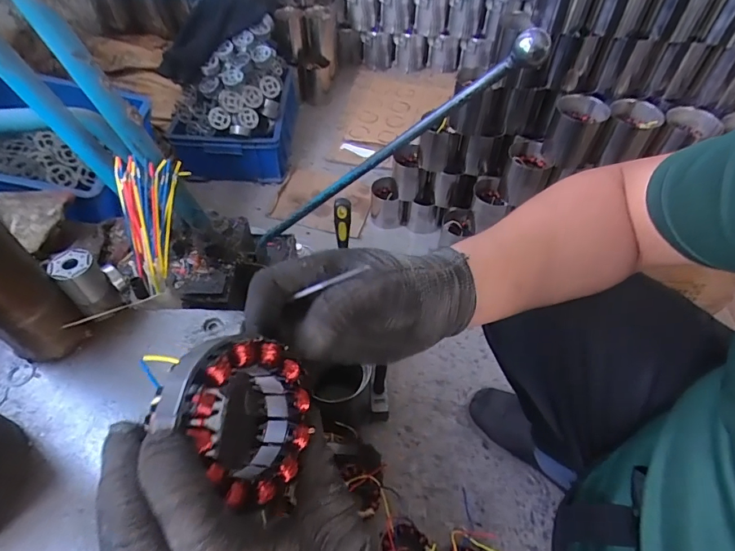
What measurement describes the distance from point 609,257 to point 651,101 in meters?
0.631

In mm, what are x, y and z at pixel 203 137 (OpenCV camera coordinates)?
(-426, -360, 1159)

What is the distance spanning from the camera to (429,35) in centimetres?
164.4

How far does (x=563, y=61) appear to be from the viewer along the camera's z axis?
83.5cm

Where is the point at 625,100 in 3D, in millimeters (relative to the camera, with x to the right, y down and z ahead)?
(488, -331, 845)

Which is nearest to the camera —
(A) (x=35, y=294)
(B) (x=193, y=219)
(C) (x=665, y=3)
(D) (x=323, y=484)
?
(D) (x=323, y=484)

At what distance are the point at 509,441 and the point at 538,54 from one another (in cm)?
66.2

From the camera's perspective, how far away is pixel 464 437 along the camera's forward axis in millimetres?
826

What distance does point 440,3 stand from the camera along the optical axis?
60.49 inches

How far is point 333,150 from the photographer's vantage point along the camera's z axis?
1.354 meters

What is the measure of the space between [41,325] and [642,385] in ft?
1.888

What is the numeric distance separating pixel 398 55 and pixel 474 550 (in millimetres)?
1616

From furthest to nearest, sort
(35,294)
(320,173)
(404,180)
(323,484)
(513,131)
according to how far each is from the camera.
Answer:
(320,173)
(404,180)
(513,131)
(35,294)
(323,484)

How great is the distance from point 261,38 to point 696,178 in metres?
1.143

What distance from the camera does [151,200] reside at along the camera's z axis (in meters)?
0.500

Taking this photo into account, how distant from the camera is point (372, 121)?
1.442 m

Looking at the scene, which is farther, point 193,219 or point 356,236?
point 356,236

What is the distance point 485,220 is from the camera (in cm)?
94.0

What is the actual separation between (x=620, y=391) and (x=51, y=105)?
2.086 feet

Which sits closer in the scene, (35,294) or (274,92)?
(35,294)

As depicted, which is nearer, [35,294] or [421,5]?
[35,294]

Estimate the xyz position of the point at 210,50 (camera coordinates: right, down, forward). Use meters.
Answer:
(-0.384, -0.550, 1.092)

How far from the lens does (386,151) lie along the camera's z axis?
0.453 meters
